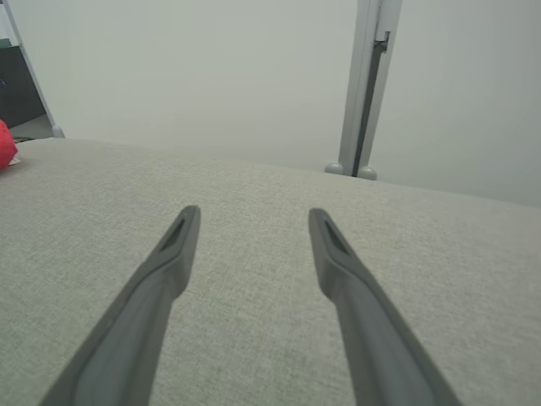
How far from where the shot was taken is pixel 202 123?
0.70 m

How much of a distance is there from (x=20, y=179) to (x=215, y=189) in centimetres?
26.4

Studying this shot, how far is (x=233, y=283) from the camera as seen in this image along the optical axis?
0.19 meters

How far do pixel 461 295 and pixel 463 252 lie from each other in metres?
0.05

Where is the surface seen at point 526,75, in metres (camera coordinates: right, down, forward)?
(0.403, -0.201, 0.432)

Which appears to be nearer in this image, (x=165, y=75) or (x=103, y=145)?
(x=103, y=145)

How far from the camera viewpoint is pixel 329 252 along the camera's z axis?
8.4cm

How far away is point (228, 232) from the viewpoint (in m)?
0.23

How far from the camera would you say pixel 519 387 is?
5.40 inches

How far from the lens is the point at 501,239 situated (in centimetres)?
23.6

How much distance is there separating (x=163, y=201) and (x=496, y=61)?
1.779 feet

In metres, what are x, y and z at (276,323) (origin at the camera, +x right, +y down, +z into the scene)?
(0.004, 0.072, 0.166)

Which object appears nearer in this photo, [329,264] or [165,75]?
[329,264]

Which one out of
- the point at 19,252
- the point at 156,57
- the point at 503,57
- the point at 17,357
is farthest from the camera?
the point at 156,57

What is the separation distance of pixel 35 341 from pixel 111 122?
0.81m

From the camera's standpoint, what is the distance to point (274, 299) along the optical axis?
0.18 meters

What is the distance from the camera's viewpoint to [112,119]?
2.634ft

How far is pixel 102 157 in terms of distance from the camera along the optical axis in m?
0.40

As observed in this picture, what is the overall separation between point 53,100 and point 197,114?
56.9 centimetres

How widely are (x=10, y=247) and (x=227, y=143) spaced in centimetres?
52.8

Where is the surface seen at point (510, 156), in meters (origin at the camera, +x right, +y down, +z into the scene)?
(0.431, -0.083, 0.501)

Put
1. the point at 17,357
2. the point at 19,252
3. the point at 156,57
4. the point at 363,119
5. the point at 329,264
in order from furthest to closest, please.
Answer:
1. the point at 156,57
2. the point at 363,119
3. the point at 19,252
4. the point at 17,357
5. the point at 329,264
